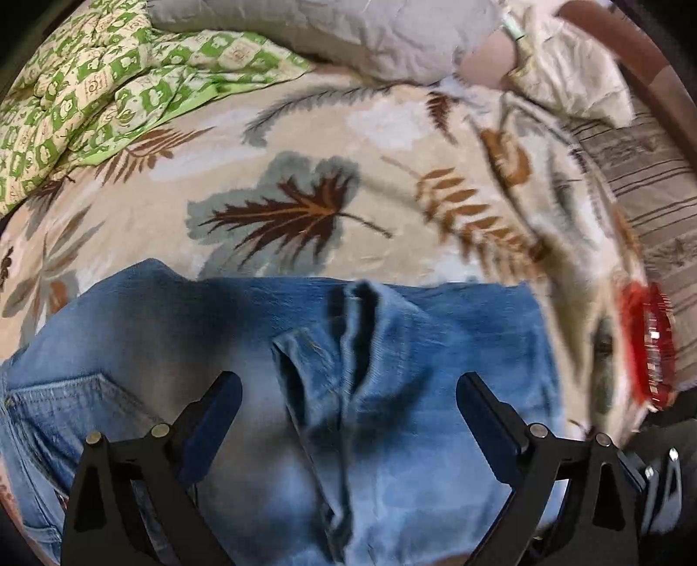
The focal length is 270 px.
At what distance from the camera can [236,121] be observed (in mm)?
222

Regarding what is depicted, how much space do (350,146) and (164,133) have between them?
0.700 feet

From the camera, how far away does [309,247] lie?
184 mm

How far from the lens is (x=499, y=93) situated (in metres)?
0.37

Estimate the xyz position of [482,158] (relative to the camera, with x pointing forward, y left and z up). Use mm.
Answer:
(261, -163, 170)

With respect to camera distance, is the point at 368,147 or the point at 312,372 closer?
the point at 312,372

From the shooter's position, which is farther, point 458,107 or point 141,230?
point 458,107

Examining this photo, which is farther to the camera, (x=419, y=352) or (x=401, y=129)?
(x=401, y=129)

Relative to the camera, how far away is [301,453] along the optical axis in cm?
11.2

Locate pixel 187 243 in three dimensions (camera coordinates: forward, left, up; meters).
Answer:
(0.170, 0.118, 0.042)

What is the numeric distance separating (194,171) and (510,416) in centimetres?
27.5

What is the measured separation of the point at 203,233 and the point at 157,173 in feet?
0.34

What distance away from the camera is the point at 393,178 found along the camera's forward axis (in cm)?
22.0

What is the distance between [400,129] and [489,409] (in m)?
0.28

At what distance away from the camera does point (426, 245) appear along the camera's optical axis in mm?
201

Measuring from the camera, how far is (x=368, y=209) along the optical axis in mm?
203

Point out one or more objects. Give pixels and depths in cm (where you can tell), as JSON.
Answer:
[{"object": "green checked quilt", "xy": [87, 87]}, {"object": "striped cushion", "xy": [654, 196]}, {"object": "back pocket", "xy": [57, 405]}, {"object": "leaf-patterned bed cover", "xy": [305, 153], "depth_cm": 21.5}]

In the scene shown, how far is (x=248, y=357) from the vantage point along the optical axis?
0.12 meters
